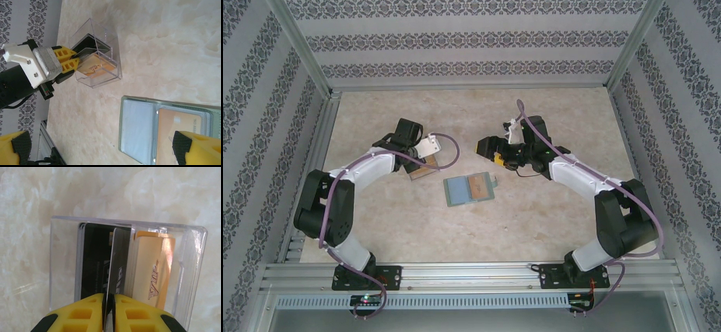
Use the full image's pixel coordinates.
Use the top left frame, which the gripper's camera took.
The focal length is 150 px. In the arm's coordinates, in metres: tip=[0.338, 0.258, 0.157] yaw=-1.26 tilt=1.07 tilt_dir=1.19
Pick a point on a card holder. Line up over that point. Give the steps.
Card holder: pixel (136, 129)
Spot straight below the gripper: (197, 122)
Offset right in the picture ≈ -0.092 m
Offset up in the picture ≈ -0.020 m
Picture right, in the arm's axes = (cos(yaw), sin(yaw)) = (cos(-1.26), sin(-1.26)) = (0.306, -0.952)
Picture up, in the arm's axes = (-sin(yaw), cos(yaw)) = (0.952, 0.306)
Move = offset right · picture right + offset up · picture up = -0.092 · (0.306, -0.952) + (-0.020) · (0.952, 0.306) = (-0.047, 0.081) m
Goal = tip + move = (0.338, 0.258) + (-0.047, 0.081) = (0.291, 0.339) m
Length of the move = √((-0.047)² + 0.081²) = 0.094 m
Already lined up (within 0.02 m)? 0.094 ≥ 0.02, so no
